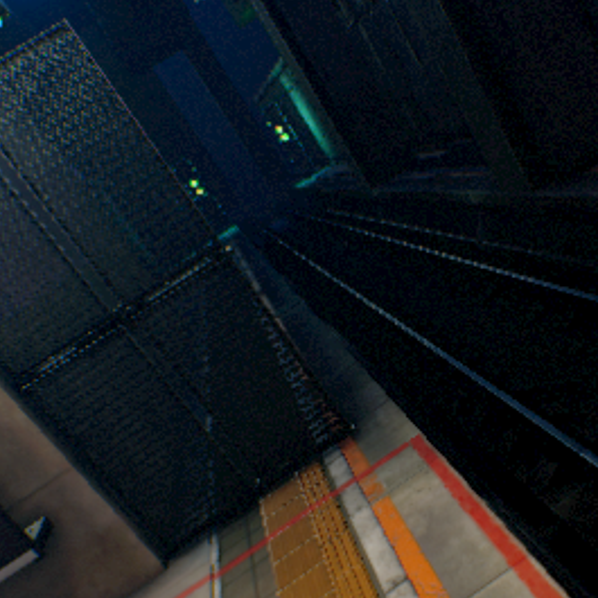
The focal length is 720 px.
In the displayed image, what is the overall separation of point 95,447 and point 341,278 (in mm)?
14628

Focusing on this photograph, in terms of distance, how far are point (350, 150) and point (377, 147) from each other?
1.12 metres

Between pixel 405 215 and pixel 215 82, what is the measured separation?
43090mm

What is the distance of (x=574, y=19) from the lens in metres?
12.0

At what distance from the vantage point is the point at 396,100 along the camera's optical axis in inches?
1085

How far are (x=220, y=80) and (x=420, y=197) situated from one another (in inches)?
1784

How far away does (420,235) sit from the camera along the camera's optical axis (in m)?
21.6

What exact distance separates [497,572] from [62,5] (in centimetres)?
4920

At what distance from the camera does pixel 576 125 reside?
1227cm

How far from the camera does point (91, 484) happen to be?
777 cm

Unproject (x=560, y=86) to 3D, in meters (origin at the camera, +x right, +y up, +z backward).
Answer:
(4.48, 3.53, -12.15)

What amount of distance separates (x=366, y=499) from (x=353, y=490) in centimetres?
35

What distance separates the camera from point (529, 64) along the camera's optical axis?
12037mm

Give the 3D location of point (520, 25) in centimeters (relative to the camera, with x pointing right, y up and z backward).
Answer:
(368, 437, -1193)

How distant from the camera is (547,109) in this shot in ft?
40.0

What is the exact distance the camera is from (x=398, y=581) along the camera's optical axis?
5.28 meters

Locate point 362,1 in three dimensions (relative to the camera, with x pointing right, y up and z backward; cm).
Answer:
(232, 944, -2478)

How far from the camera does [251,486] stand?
8.08 m
